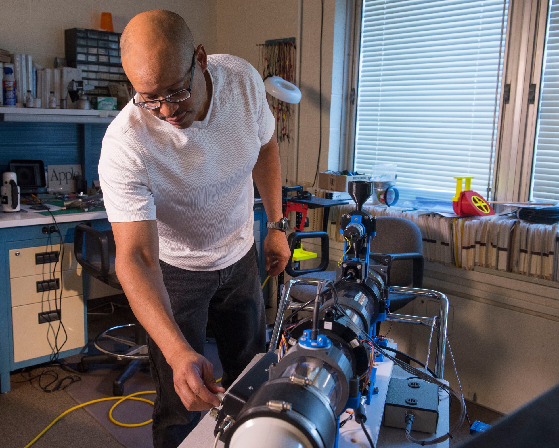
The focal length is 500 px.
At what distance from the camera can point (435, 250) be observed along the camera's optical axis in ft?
8.47

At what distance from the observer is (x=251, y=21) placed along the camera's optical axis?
12.0 feet

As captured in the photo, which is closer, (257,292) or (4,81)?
(257,292)

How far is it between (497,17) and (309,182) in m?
1.47

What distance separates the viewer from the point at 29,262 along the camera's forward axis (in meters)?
2.52

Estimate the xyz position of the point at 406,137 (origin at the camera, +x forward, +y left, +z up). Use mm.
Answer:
(3049, -785, 530)

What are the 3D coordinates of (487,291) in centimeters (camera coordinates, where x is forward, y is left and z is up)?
(244, -103, -33)

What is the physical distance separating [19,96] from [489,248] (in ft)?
8.91

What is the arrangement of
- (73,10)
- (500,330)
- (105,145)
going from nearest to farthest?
1. (105,145)
2. (500,330)
3. (73,10)

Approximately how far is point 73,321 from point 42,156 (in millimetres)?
1158

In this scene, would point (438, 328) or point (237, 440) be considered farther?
point (438, 328)

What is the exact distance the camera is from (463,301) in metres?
2.54

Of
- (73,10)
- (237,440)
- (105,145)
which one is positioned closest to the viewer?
(237,440)

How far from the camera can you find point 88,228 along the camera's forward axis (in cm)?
250

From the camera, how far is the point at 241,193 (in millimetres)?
1532

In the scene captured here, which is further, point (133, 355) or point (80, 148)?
point (80, 148)

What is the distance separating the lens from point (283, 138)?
352 centimetres

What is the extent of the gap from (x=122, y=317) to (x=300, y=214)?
152 centimetres

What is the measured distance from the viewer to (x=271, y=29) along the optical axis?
3.50 meters

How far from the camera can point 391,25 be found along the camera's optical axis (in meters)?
3.06

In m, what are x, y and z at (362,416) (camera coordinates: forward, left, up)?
(0.91, -0.15, -0.35)

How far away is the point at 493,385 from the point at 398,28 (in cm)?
210

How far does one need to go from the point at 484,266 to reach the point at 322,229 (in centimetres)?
97
